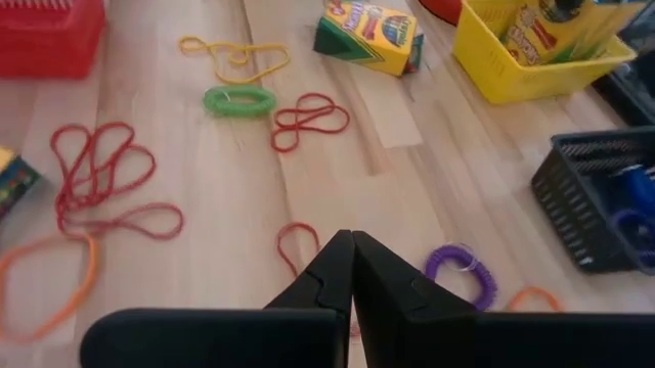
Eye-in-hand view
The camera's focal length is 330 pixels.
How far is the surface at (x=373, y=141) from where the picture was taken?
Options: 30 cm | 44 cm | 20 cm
30 cm
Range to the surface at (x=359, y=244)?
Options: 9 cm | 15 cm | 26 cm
9 cm
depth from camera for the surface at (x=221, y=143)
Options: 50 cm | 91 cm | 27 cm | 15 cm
27 cm
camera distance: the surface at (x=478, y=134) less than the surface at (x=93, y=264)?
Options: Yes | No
No
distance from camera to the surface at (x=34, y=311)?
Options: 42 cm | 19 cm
19 cm
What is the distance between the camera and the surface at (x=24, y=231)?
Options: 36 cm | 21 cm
21 cm
